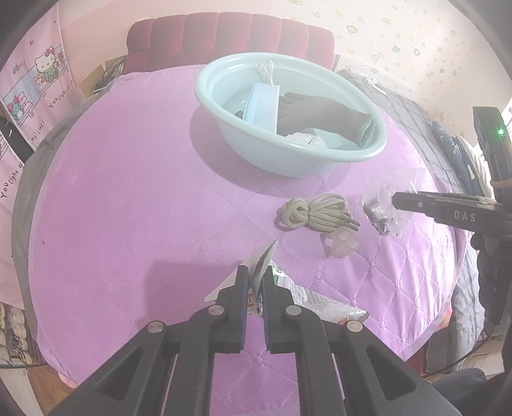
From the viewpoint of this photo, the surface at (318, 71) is 0.27 m away.
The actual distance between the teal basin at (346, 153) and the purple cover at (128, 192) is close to 0.26 m.
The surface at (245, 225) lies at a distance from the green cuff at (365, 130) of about 0.20 m.
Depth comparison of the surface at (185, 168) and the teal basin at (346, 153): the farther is the surface at (185, 168).
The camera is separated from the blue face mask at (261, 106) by 0.26 m.
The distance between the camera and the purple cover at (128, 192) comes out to 0.22 m.
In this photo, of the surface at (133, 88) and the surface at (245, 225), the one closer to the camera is the surface at (245, 225).
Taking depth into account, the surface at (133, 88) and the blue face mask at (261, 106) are 0.31 m apart.
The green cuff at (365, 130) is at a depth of 0.20 m.
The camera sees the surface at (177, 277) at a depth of 0.19 m.
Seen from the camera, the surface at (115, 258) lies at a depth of 0.18 m.
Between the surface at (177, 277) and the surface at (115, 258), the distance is 0.08 m.
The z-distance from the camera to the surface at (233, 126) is 0.16 m.
